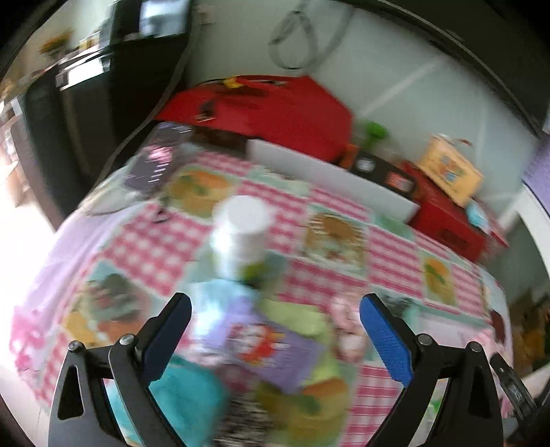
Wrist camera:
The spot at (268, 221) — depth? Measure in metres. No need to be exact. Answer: 0.19 metres
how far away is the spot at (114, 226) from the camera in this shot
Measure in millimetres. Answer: 257 millimetres
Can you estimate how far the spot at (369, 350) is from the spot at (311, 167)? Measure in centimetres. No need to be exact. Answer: 37 centimetres
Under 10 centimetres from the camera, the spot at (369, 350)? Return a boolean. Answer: false
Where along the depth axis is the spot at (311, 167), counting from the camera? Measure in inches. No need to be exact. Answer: 17 inches
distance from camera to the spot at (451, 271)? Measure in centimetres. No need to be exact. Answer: 35 centimetres
